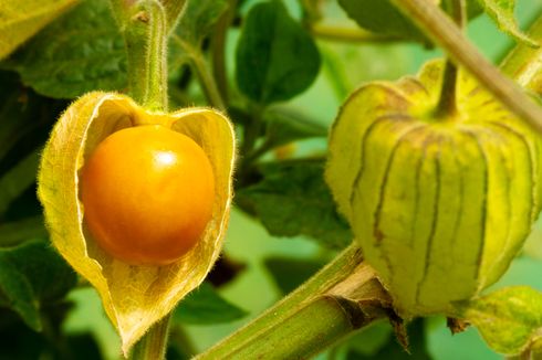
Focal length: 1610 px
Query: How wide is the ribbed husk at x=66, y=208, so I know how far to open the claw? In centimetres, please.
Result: 2.6 centimetres.
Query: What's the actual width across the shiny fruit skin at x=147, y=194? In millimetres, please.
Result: 18 millimetres.
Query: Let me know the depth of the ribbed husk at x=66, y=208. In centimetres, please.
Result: 21.6 centimetres.
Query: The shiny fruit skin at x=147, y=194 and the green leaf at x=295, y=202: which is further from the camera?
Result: The green leaf.
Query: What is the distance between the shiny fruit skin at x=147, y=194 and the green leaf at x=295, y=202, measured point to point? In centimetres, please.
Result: 6.9 centimetres.
